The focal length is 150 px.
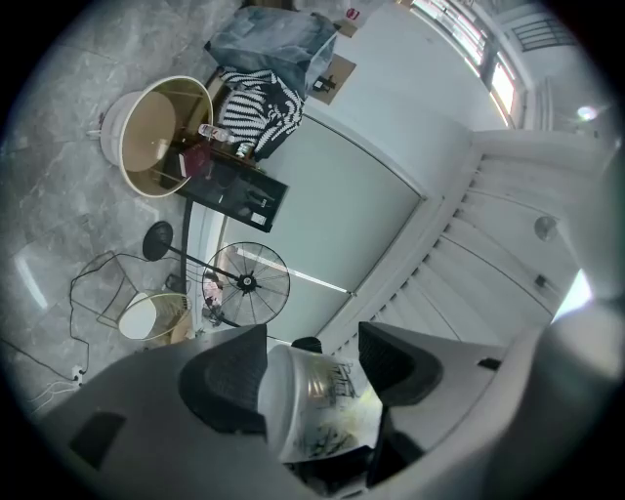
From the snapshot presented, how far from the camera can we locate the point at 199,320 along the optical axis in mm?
2051

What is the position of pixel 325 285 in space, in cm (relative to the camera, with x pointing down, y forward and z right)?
(51.3, 214.0, 16.5)

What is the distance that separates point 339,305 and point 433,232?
1.764 meters

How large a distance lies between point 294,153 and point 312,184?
0.381 meters

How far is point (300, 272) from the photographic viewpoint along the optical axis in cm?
200.8

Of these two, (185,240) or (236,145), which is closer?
(236,145)

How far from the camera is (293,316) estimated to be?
2.374 m

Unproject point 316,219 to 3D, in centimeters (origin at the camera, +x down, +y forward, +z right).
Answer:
(-38.1, 171.1, 2.7)

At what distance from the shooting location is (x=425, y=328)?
135.3cm

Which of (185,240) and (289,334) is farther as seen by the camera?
(289,334)

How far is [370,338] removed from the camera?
2.90 inches

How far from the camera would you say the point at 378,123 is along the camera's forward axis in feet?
3.662

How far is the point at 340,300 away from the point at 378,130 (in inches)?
91.46

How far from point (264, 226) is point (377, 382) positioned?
3.730 feet

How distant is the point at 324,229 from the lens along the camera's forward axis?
177.6cm

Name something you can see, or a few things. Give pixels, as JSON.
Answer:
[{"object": "container", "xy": [317, 404]}]

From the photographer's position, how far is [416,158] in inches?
50.28

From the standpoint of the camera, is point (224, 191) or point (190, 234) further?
point (190, 234)
